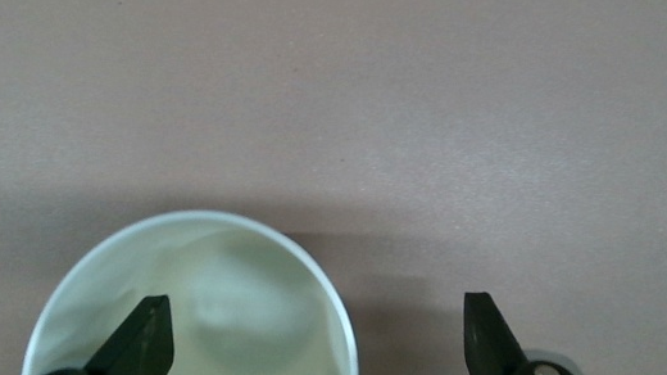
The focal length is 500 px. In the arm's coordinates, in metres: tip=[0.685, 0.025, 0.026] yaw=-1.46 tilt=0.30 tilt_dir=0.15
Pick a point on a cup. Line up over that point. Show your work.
Cup: at (263, 333)
Where the gripper would land: (320, 294)
Offset right in the picture ≈ -0.023 m
Offset up in the picture ≈ -0.017 m
Picture right, in the arm's axes = (cos(yaw), sin(yaw)) = (cos(-1.46), sin(-1.46)) = (0.111, -0.994)
Picture up, in the arm's axes = (-sin(yaw), cos(yaw)) = (0.994, 0.111)
Move = offset right × picture right + offset up × picture up = -0.023 × (0.111, -0.994) + (-0.017) × (0.994, 0.111) = (-0.019, 0.021) m
New position = tip + move = (0.685, 0.025) + (-0.019, 0.021) = (0.666, 0.046) m
Distance to move = √((-0.019)² + 0.021²) = 0.028 m
Lined up before the move (within 0.02 m)? 0.028 ≥ 0.02, so no
